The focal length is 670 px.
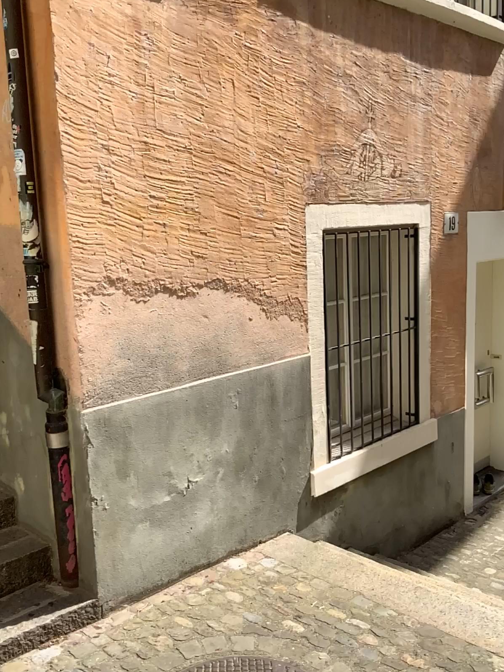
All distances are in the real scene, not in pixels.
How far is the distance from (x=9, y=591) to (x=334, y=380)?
2.44 m

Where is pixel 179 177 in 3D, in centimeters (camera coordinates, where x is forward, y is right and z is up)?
(317, -34, 75)

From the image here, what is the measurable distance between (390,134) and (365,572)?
274cm

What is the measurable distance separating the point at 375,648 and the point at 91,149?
2.37m

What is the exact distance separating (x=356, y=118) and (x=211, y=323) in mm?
1684

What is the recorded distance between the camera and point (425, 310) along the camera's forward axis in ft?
16.1

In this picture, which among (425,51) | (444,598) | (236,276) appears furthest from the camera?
(425,51)

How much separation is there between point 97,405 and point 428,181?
303cm

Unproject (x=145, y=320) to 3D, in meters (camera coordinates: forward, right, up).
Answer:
(3.09, -0.49, 0.07)

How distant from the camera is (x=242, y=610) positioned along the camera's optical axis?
304cm

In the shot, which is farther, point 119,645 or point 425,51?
point 425,51

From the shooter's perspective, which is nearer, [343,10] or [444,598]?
[444,598]

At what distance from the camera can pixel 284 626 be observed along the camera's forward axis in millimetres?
2916

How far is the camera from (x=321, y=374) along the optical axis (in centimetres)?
413

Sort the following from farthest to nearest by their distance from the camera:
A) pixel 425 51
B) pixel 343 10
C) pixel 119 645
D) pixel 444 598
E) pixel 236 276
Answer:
pixel 425 51, pixel 343 10, pixel 236 276, pixel 444 598, pixel 119 645

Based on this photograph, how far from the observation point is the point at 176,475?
332 centimetres

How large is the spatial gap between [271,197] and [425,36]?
191 cm

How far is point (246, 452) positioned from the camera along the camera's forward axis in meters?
3.66

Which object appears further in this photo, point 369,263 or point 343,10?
point 369,263

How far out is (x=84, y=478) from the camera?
9.67 feet

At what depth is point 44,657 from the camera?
272cm

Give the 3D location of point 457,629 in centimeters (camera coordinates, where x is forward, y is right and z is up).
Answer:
(282, 86, -122)

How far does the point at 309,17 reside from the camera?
372 cm
